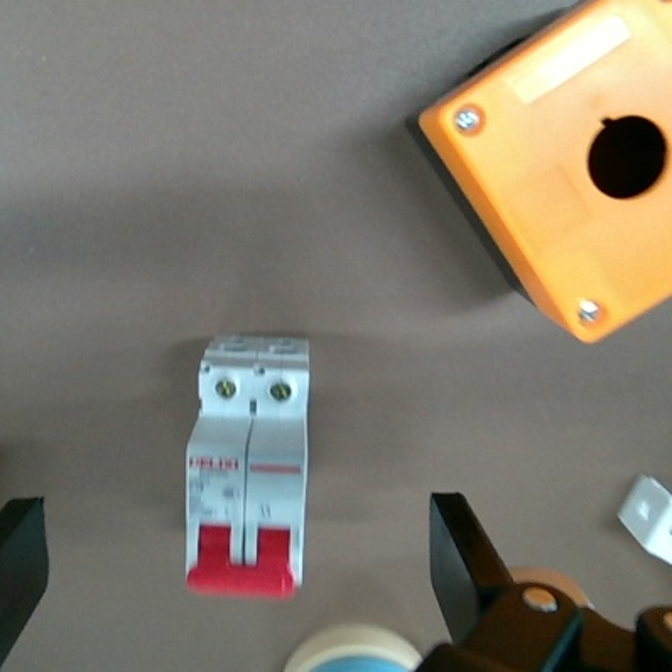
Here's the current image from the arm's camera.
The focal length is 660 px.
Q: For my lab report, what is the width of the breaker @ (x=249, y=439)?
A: 0.04 m
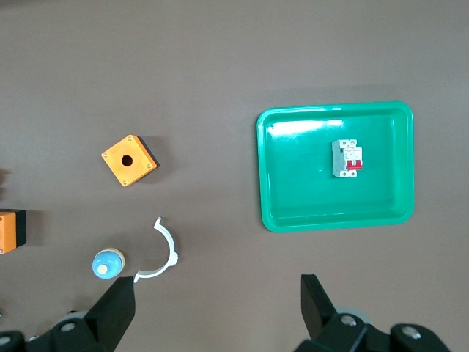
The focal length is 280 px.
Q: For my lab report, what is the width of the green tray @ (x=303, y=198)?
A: 0.33 m
